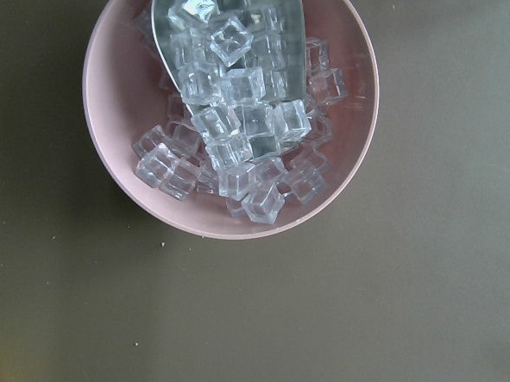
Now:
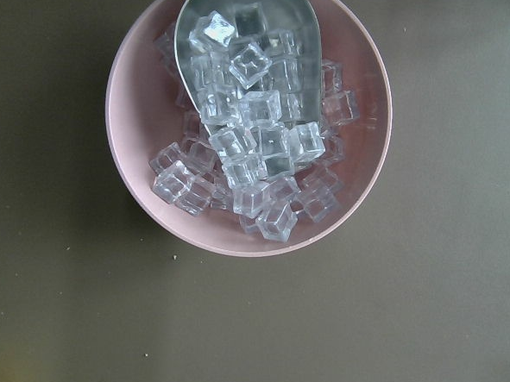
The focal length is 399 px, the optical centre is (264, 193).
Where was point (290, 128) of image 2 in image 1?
[274, 106]
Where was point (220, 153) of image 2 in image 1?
[203, 134]
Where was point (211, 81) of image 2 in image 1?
[192, 59]
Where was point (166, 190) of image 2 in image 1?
[150, 173]
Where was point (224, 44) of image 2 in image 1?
[205, 20]
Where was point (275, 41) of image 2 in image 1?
[257, 17]
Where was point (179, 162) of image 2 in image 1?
[162, 145]
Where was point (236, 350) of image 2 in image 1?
[227, 337]
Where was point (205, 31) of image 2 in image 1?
[184, 6]
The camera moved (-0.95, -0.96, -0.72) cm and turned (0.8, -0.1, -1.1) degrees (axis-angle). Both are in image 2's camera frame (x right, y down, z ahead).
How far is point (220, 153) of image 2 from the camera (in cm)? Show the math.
In image 1: (203, 134)
Lens distortion: small
With the camera's turn undone = (203, 134) rotated by (-0.8, 0.1, 1.1) degrees = (205, 139)
Shift in x = 205 - 220 = -15 px
Pixels from centre = 205 - 264 = -59 px
Depth = (focal length * move right - pixels from centre * move ahead) / shift = (399 * (-0.95) - (-59) * (-0.72)) / (-15) = (-379.05 - 42.48) / (-15) = -421.53 / (-15) = 28.1 cm
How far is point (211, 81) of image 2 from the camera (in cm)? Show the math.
In image 1: (192, 59)
Lens distortion: small
With the camera's turn undone = (192, 59) rotated by (-0.8, 0.1, 1.1) degrees = (196, 64)
Shift in y = 64 - 81 = -17 px
Pixels from centre = 64 - 193 = -129 px
Depth = (focal length * move down - pixels from centre * move ahead) / shift = (399 * (-0.96) - (-129) * (-0.72)) / (-17) = (-383.04 - 92.88) / (-17) = -475.92 / (-17) = 28.0 cm
